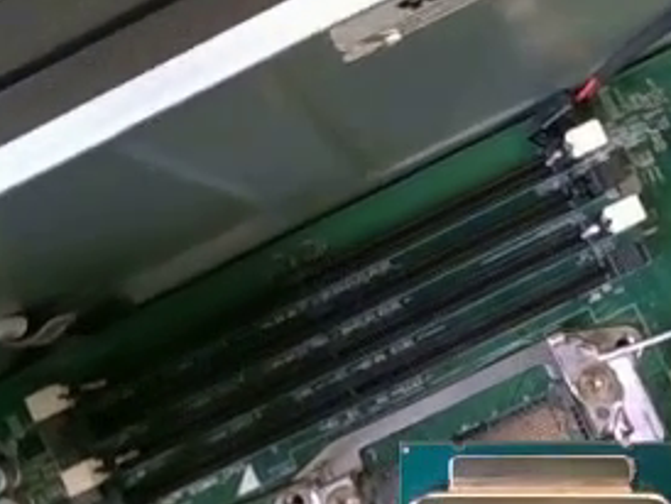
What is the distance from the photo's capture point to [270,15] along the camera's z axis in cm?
10.4

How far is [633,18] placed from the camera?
20.8cm

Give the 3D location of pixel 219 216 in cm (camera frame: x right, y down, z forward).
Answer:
(-2.5, -0.8, 22.0)

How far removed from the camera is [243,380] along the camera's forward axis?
0.846 feet

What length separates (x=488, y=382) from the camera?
24.5 centimetres

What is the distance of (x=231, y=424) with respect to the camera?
25.8cm

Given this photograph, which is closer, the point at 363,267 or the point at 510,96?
the point at 510,96

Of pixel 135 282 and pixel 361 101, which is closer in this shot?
pixel 361 101

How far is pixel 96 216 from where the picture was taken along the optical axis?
0.185 meters

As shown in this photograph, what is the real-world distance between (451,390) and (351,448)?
0.100 feet

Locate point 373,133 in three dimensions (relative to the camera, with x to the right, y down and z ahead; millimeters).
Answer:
(8, -25, 205)

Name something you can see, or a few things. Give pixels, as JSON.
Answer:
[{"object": "square socket", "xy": [542, 426]}]

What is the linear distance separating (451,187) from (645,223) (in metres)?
0.051

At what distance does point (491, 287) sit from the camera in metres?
0.244

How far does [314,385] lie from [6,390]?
3.32 inches

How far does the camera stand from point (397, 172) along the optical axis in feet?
0.822

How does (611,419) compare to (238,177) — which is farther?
(611,419)

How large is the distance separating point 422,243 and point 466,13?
0.100 metres
